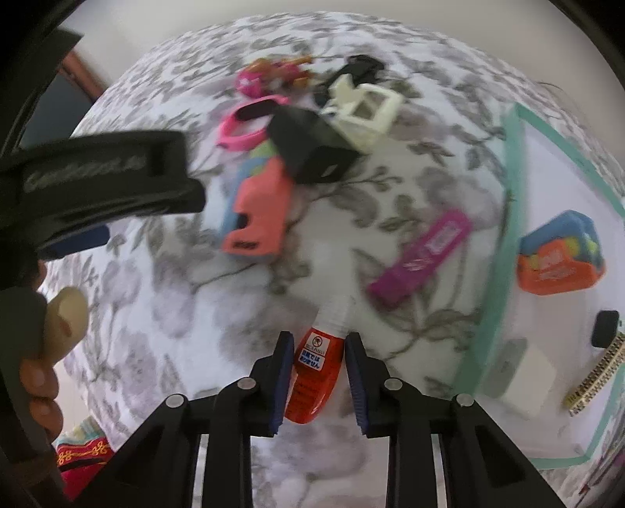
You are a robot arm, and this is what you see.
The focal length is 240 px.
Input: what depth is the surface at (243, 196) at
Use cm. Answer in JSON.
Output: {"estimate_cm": 14.0}
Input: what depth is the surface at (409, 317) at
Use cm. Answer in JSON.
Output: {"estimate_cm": 13.3}
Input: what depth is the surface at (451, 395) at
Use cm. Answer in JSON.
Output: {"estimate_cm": 11.7}
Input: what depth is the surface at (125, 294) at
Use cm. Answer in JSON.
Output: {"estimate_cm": 15.9}
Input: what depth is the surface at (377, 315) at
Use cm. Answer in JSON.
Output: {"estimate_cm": 13.6}
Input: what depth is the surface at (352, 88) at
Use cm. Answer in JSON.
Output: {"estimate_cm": 13.1}
